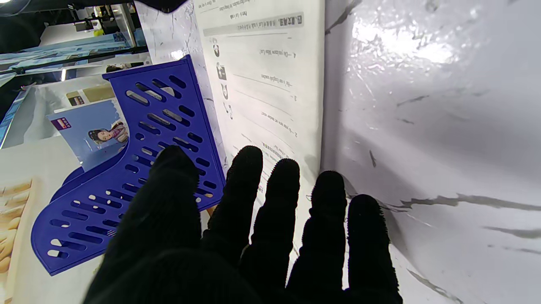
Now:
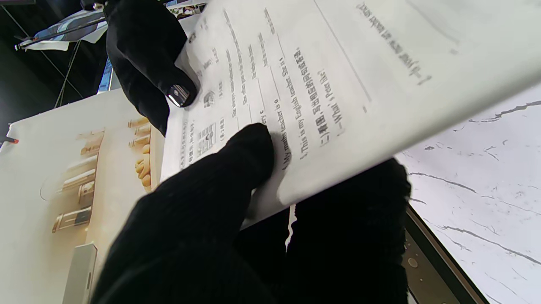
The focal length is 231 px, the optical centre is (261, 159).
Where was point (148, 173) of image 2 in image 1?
[8, 255]
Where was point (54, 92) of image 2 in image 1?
out of view
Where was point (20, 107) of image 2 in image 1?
out of view
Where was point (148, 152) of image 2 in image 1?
[15, 227]
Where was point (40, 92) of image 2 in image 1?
out of view
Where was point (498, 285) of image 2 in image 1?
out of view
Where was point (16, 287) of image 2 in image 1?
out of view
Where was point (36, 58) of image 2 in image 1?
out of view
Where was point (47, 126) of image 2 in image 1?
out of view
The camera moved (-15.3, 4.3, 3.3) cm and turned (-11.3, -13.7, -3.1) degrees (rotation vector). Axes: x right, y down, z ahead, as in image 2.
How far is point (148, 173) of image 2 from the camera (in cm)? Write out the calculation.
Same point in image 1: (8, 255)
Lens distortion: too large to triangulate
Depth by eye ≈ 74.4 cm
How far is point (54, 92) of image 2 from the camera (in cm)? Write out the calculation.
Same point in image 1: out of view, so can't triangulate
Depth by eye ≈ 375.6 cm
